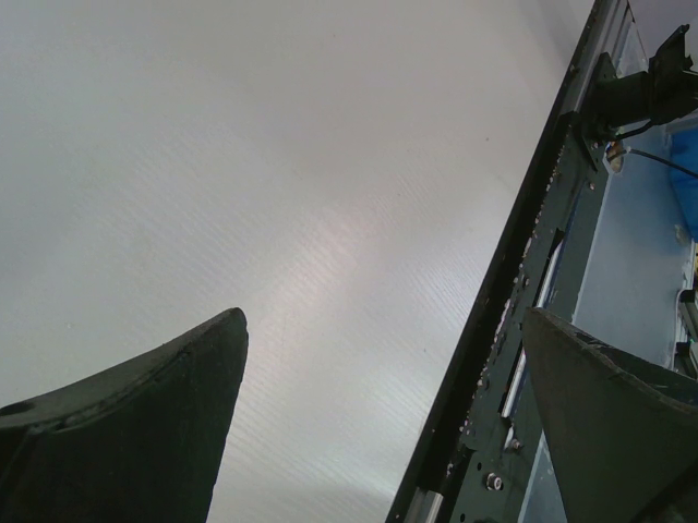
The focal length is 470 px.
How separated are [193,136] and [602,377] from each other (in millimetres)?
222

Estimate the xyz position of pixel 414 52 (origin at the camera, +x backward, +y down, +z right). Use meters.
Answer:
(-0.374, -0.167, 0.053)

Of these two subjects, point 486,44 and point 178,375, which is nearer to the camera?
point 178,375

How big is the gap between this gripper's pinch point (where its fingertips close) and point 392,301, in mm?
184

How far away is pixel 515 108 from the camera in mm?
479

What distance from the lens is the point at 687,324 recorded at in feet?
2.77

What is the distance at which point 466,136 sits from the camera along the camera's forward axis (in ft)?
1.35

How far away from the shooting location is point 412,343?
0.34 metres

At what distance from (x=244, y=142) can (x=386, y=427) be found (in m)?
0.20

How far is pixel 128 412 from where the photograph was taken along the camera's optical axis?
85 millimetres

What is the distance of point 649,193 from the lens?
2.474ft

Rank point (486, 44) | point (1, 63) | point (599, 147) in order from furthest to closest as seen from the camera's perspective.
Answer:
point (599, 147)
point (486, 44)
point (1, 63)

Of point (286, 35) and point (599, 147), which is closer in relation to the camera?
point (286, 35)

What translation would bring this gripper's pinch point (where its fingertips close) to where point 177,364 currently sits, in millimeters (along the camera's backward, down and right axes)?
(45, 3, -48)

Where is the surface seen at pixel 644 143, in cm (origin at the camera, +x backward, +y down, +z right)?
(-76.0, -20.3, 50.5)

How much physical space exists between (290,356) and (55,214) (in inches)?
5.28

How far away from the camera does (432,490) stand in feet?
1.12

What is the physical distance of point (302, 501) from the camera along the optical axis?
0.27 metres

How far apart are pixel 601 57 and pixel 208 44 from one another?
605mm

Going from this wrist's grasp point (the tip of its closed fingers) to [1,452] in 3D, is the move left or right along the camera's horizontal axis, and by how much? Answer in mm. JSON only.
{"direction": "left", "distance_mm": 53}

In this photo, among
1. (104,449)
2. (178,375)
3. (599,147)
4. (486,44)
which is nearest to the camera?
(104,449)

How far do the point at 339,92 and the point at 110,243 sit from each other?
0.575ft

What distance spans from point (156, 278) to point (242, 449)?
99 mm

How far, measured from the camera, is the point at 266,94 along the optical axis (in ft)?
0.91

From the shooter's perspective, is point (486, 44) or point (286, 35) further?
point (486, 44)

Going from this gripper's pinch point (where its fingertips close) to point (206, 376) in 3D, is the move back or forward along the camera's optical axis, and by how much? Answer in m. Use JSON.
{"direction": "back", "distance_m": 0.030}

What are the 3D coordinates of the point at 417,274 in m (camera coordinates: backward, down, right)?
(-0.352, 0.010, 0.052)
